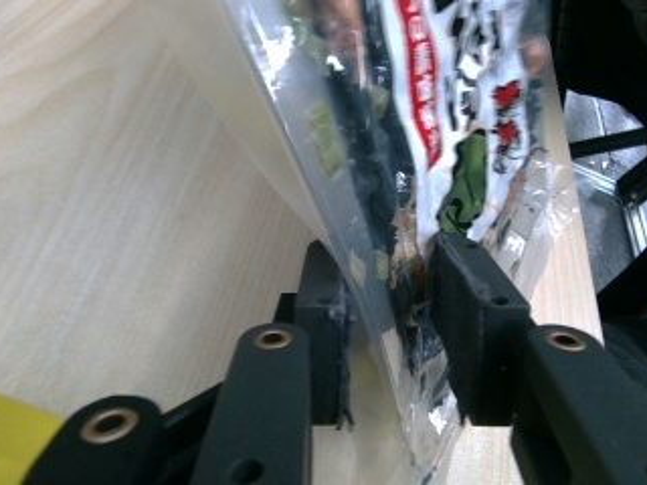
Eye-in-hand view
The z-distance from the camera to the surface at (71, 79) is 7.1 inches.
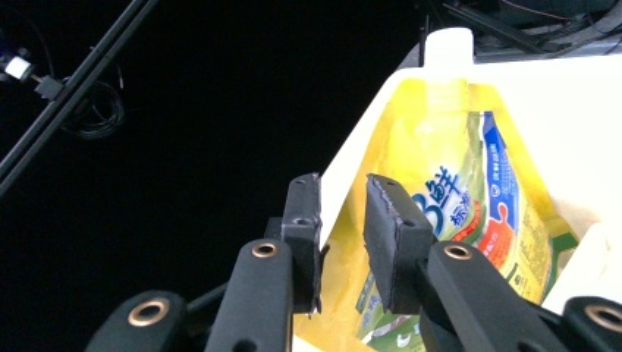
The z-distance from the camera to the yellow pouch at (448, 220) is 5.8 inches.
